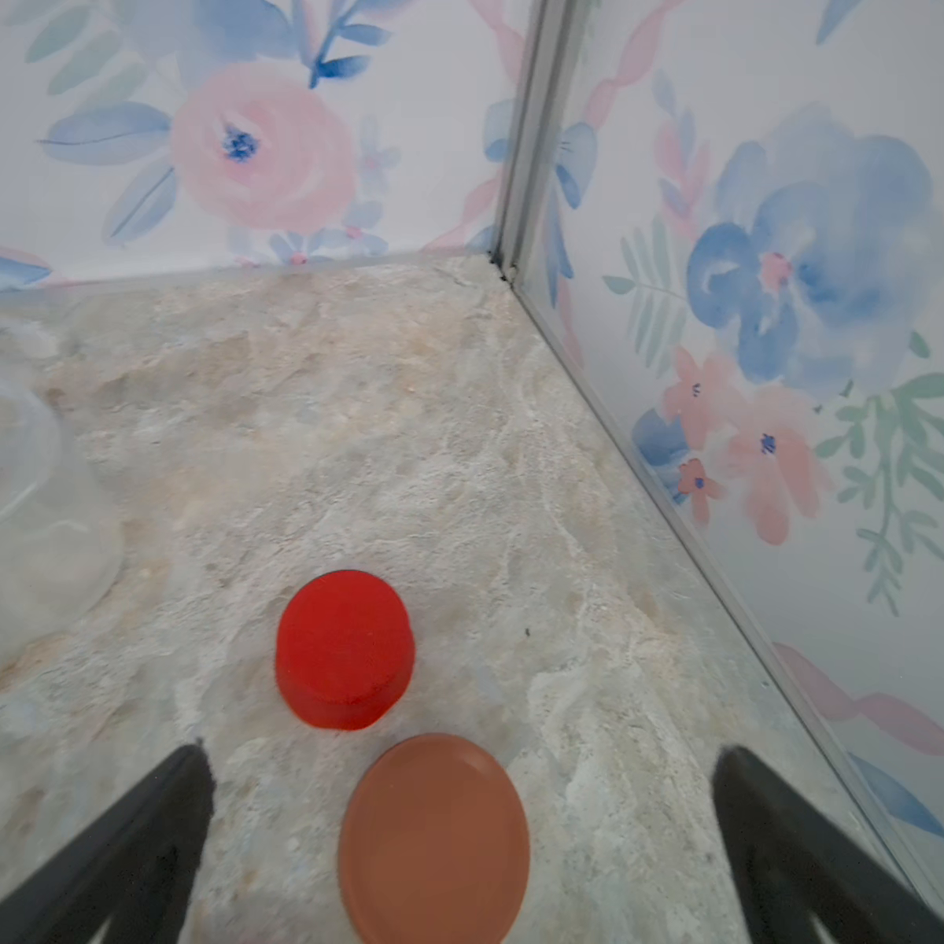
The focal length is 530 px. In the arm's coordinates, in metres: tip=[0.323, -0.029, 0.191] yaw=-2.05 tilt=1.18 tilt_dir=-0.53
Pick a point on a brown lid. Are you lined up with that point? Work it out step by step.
Brown lid: at (433, 834)
Spot straight below the gripper: (419, 879)
Offset right in the picture ≈ 0.006 m
Offset up in the picture ≈ 0.015 m
Picture right, in the arm's axes = (cos(yaw), sin(yaw)) = (cos(-2.05), sin(-2.05)) = (-0.461, -0.887)
Picture up, in the arm's axes = (-sin(yaw), cos(yaw)) = (0.887, -0.461)
Move = offset right × picture right + offset up × picture up = 0.006 × (-0.461, -0.887) + 0.015 × (0.887, -0.461) = (0.011, -0.012) m
Goal = tip + move = (0.323, -0.029) + (0.011, -0.012) = (0.334, -0.041) m
Length of the move = √(0.011² + (-0.012)²) = 0.016 m
Lined up (within 0.02 m)? 0.016 < 0.02, so yes
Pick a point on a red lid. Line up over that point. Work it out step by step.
Red lid: at (344, 647)
Spot straight below the gripper: (419, 879)
Offset right in the picture ≈ -0.042 m
Offset up in the picture ≈ 0.084 m
Picture right, in the arm's axes = (cos(yaw), sin(yaw)) = (cos(-2.05), sin(-2.05)) = (-0.461, -0.887)
Picture up, in the arm's axes = (-sin(yaw), cos(yaw)) = (0.887, -0.461)
Move = offset right × picture right + offset up × picture up = -0.042 × (-0.461, -0.887) + 0.084 × (0.887, -0.461) = (0.094, -0.001) m
Goal = tip + move = (0.323, -0.029) + (0.094, -0.001) = (0.417, -0.030) m
Length of the move = √(0.094² + (-0.001)²) = 0.094 m
Lined up to begin with (within 0.02 m)? 0.094 ≥ 0.02, so no
